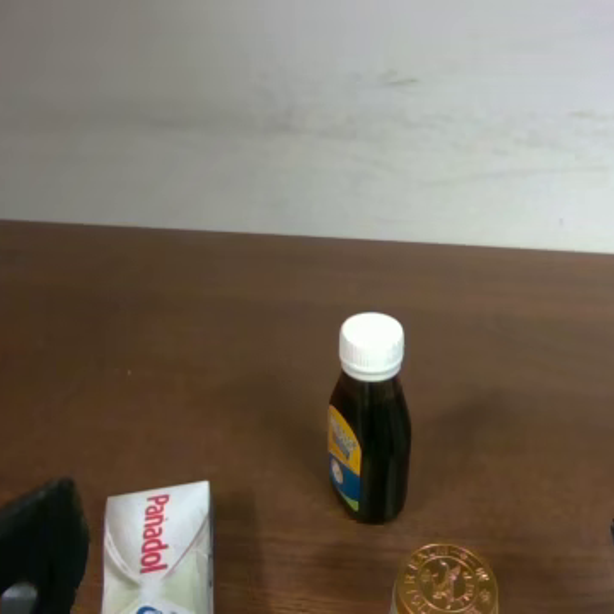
Input: I want to know how far the dark bottle is from the camera.
Output: about 10.3 in
Input: How wide do my fingers need to spread to hold the white cap?
Output: about 1.1 in
Input: Quick check: the dark bottle wider than 0.69 in?
Output: yes
Input: If you measured straight from the gold-lidded jar @ x=446, y=582 to the dark bottle @ x=369, y=415 with a ruler, what would you get?
Output: about 3.1 in
Input: How do the white cap and the gold-lidded jar compare, which is closer to the camera?
Output: the gold-lidded jar
